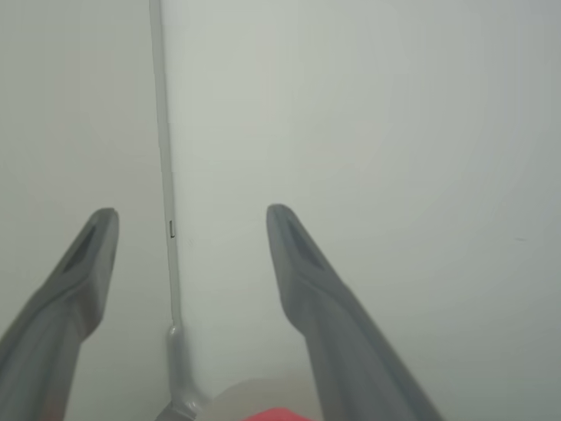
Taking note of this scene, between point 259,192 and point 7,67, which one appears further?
point 259,192

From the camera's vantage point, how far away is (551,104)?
0.497 m

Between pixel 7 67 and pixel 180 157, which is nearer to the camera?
pixel 7 67

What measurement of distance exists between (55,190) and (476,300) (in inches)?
24.72

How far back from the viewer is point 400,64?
542mm

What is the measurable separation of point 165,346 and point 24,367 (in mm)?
810

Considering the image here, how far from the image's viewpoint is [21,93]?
1.417ft

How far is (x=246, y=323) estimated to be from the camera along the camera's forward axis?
2.506 feet

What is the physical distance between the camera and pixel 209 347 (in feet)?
2.689

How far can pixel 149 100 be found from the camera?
650 mm

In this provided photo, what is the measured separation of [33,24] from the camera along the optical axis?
0.433 m

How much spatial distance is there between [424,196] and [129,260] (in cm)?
49.5

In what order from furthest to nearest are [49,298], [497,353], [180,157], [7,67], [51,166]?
1. [180,157]
2. [497,353]
3. [51,166]
4. [7,67]
5. [49,298]

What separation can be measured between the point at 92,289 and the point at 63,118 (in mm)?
522

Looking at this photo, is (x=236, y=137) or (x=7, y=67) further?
(x=236, y=137)

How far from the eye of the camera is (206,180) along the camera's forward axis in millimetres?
712

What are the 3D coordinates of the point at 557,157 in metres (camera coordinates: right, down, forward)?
(0.337, -0.066, 0.510)

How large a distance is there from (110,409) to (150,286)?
0.749 feet

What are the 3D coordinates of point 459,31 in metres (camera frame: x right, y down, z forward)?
(0.228, -0.231, 0.507)

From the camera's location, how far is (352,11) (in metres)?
0.543

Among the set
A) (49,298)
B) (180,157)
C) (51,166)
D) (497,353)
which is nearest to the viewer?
(49,298)

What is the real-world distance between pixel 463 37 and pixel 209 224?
50.4 centimetres

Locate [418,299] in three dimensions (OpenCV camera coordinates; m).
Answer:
(0.207, 0.134, 0.621)
